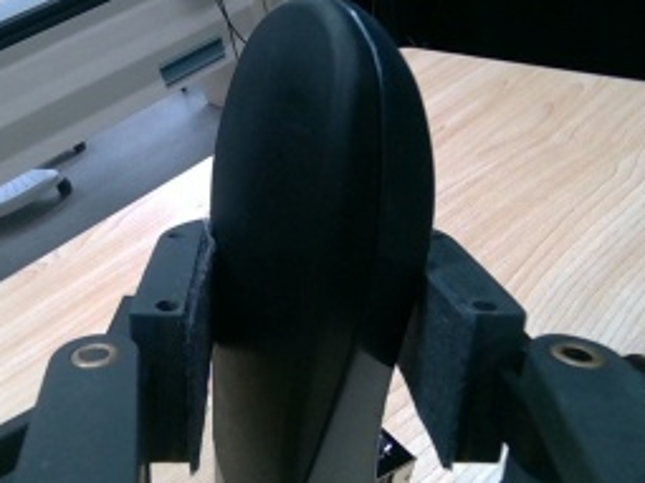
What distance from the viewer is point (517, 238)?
0.40m

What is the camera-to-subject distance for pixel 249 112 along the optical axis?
91 millimetres

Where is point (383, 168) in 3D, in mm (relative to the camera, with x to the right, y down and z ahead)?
(8, -10, 78)

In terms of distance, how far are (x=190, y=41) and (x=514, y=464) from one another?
1.56 m

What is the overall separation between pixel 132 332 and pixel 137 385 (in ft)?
0.04

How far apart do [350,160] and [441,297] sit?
25 millimetres

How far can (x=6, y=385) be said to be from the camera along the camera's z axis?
37.4cm

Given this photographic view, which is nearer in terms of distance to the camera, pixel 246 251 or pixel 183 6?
pixel 246 251

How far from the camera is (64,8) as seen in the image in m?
0.97

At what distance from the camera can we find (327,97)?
79 millimetres

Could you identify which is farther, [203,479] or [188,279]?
[203,479]

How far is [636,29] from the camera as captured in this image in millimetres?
1178

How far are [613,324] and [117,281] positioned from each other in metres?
0.35

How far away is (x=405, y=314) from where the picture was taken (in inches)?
3.55

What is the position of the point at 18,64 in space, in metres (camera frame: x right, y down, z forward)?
(-0.729, -0.428, 1.217)

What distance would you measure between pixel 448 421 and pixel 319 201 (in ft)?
0.12

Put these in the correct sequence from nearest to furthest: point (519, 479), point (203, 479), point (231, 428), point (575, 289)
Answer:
point (519, 479)
point (231, 428)
point (203, 479)
point (575, 289)

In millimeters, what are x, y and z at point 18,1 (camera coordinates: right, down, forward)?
(-610, -487, 1016)

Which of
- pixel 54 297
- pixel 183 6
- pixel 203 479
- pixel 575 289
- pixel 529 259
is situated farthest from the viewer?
pixel 183 6

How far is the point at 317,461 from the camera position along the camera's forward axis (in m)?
0.09

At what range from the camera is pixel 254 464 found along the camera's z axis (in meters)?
0.09

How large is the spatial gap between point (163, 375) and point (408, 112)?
51mm
